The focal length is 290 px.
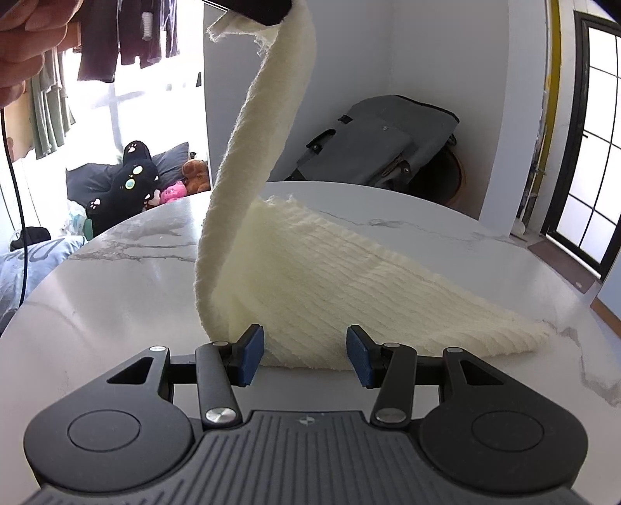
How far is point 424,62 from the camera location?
66.5cm

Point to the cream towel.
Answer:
[349, 280]

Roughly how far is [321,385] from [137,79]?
2.264m

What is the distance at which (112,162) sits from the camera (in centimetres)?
174.2

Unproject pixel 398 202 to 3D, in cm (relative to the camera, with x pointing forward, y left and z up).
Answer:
(36.4, -12.1, 8.1)

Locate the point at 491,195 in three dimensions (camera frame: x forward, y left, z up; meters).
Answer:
(0.653, -0.501, 0.183)

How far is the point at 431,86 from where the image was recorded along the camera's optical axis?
68.6cm

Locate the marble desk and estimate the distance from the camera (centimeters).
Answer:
(117,280), 22.1 centimeters

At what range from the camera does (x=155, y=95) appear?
5.320 ft

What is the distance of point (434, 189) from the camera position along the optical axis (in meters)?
0.634

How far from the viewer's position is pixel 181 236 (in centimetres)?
28.3

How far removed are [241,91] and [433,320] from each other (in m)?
0.820

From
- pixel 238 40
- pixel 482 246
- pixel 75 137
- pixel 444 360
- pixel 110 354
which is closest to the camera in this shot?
pixel 444 360

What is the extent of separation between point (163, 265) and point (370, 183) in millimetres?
543

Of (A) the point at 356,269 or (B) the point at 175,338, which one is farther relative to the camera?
(A) the point at 356,269

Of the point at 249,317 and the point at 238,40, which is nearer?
the point at 249,317

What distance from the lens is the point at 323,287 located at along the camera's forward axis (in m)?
0.198

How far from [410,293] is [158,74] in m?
2.216

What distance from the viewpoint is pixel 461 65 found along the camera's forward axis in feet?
1.816
